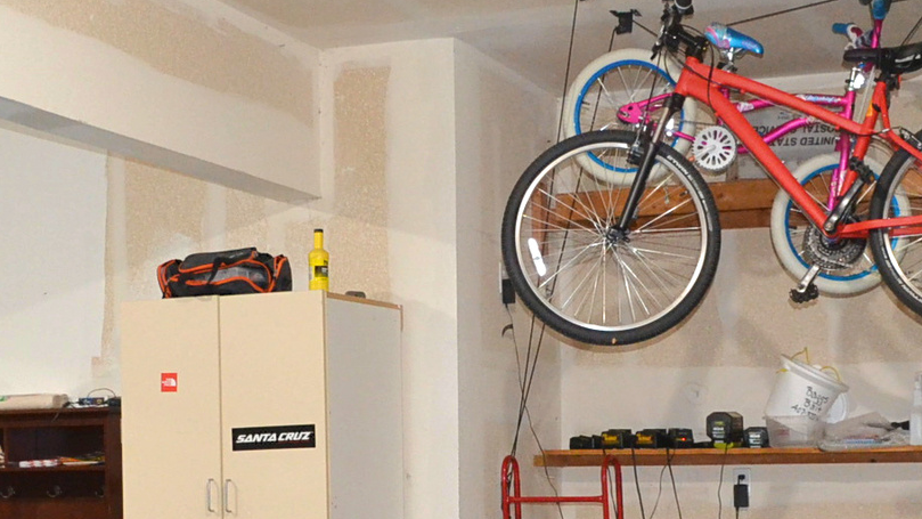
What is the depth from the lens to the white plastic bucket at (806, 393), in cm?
573.0
